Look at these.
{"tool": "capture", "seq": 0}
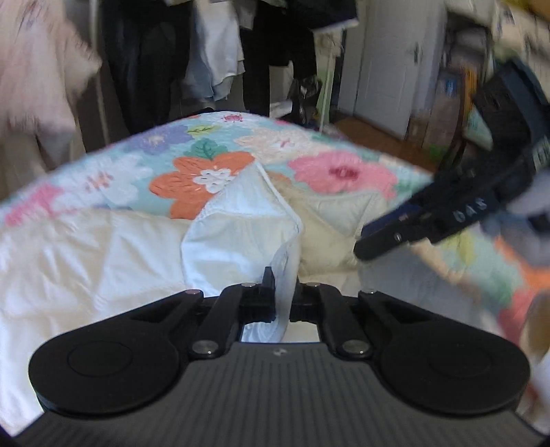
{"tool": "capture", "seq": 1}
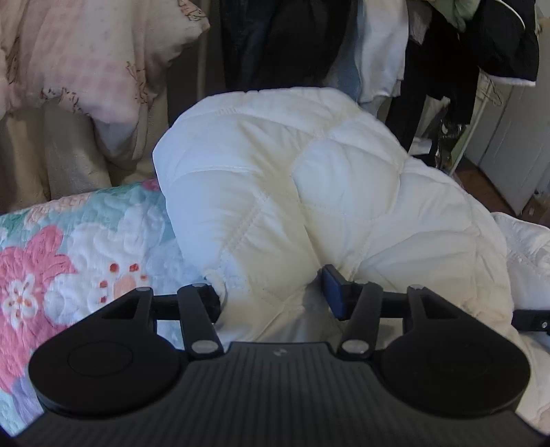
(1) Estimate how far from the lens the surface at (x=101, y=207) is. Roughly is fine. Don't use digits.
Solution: two hundred twenty-eight millimetres
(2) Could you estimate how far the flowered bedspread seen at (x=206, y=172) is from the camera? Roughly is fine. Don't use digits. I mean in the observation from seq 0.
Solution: three hundred thirty-six millimetres
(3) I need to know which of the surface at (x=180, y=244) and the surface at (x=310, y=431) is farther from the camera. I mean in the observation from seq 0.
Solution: the surface at (x=180, y=244)
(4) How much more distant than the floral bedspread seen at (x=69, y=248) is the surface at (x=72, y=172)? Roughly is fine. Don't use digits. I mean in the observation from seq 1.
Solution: one hundred fifty-six millimetres
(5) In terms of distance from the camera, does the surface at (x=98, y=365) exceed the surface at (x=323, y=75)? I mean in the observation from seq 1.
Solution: no
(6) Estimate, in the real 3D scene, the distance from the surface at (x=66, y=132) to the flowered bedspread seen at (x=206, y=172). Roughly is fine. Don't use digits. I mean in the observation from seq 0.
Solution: three hundred eighty-eight millimetres
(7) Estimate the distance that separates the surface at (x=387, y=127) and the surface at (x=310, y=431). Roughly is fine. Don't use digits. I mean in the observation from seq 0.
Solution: two thousand nine hundred fifty millimetres
